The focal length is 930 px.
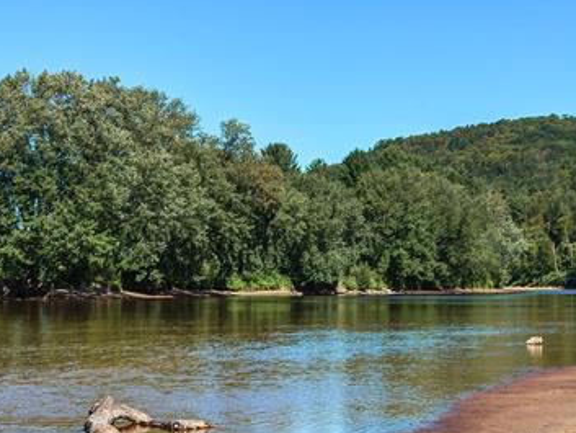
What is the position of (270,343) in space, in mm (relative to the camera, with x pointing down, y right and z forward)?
(5581, -792, 40836)

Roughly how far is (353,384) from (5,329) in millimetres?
25826

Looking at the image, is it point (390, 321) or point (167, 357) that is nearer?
point (167, 357)

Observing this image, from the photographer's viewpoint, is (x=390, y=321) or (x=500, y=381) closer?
(x=500, y=381)

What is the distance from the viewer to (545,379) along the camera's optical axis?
28.1 metres

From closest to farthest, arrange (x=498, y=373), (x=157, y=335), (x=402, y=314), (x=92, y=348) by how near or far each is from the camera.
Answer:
(x=498, y=373), (x=92, y=348), (x=157, y=335), (x=402, y=314)

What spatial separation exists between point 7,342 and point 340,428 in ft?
77.5

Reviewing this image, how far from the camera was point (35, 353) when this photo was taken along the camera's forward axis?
34866 mm

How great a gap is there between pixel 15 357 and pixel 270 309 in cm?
4053

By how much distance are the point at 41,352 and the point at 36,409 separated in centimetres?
1395

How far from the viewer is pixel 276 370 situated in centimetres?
3083

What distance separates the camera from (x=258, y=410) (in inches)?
876

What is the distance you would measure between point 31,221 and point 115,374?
173 ft

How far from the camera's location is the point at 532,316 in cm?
6740

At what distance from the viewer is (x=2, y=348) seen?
36732 millimetres

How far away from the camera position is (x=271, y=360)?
1339 inches

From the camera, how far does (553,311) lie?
75.6m

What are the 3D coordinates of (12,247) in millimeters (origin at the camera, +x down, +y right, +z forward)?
(2603, -23081, 77309)

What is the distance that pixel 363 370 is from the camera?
1221 inches

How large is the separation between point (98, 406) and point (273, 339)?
25275 mm

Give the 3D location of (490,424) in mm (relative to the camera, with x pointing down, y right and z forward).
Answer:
(4462, 4346, 20224)

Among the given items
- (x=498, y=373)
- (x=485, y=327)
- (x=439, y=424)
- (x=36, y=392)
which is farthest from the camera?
(x=485, y=327)

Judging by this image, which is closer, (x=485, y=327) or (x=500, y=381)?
(x=500, y=381)
